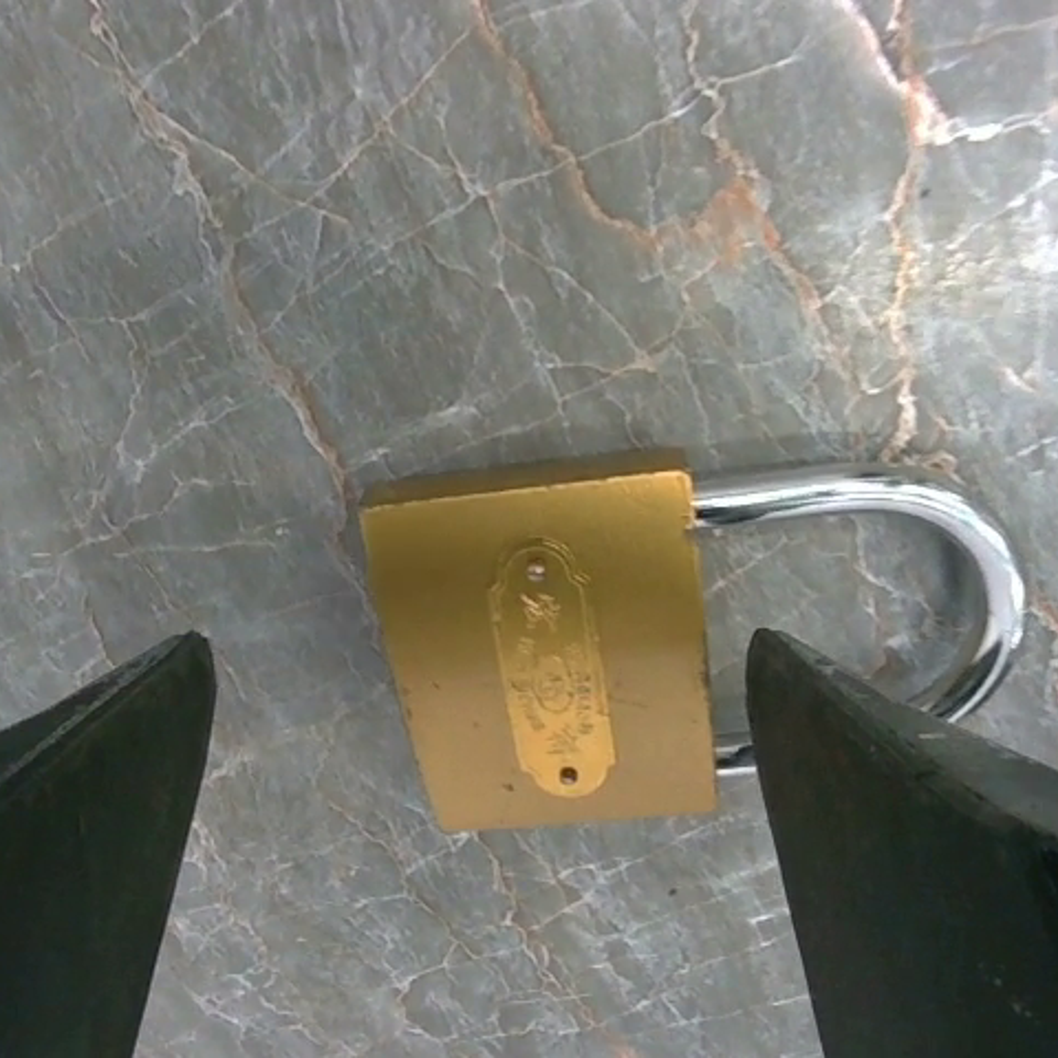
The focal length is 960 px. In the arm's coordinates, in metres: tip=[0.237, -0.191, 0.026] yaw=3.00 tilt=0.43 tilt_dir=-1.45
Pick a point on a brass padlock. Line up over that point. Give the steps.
Brass padlock: at (534, 571)
Where the gripper would land: (476, 648)
Gap right in the picture ≈ 0.009 m
Gap up in the picture ≈ 0.013 m
Picture right, in the arm's axes = (cos(yaw), sin(yaw)) = (cos(3.00), sin(3.00)) = (-0.990, 0.141)
Picture up, in the arm's axes = (-sin(yaw), cos(yaw)) = (-0.141, -0.990)
Move = gap right * picture right + gap up * picture up = 0.009 * (-0.990, 0.141) + 0.013 * (-0.141, -0.990) = (-0.011, -0.012) m
Target = tip + move = (0.237, -0.191) + (-0.011, -0.012) = (0.226, -0.203) m
Distance to move = sqrt((-0.011)^2 + (-0.012)^2) = 0.016 m
Lined up before the move (within 0.02 m)? 0.016 < 0.02, so yes
